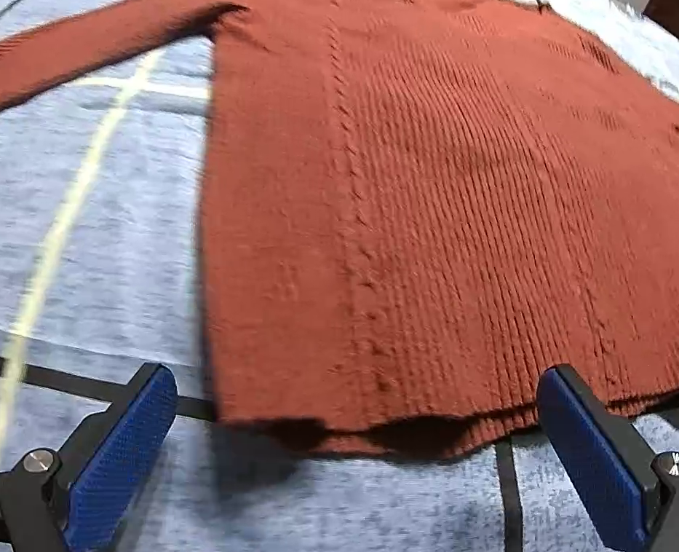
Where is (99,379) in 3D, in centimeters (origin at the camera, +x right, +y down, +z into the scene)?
(-7.2, 3.2, 11.9)

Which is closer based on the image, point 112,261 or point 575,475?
point 575,475

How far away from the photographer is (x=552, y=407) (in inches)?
3.68

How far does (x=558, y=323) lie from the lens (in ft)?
0.489

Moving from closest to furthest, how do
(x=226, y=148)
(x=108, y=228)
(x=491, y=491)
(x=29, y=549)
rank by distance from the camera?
(x=29, y=549) → (x=491, y=491) → (x=108, y=228) → (x=226, y=148)

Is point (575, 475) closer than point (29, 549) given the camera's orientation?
No

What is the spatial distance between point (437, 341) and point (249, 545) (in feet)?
0.272

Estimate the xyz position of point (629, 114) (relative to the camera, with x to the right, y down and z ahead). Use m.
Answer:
(0.211, -0.113, 0.261)

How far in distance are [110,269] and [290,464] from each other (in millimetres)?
86

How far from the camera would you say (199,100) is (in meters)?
0.192

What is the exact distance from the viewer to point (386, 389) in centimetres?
12.6

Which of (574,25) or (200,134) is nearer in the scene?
(200,134)

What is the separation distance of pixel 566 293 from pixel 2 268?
0.696 feet

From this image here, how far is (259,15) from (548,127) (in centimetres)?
18.1

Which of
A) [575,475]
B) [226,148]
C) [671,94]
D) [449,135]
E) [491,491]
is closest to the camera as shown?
[575,475]

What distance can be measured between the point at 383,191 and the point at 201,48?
0.462 ft

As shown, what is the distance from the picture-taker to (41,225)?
5.54 inches

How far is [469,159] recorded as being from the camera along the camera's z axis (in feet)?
0.626

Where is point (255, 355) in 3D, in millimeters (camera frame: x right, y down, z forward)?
(-23, 22, 120)

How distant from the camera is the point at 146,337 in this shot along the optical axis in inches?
5.09

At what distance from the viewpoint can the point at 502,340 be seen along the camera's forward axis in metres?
0.141

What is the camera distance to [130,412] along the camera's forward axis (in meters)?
0.088

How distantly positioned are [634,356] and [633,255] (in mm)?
55
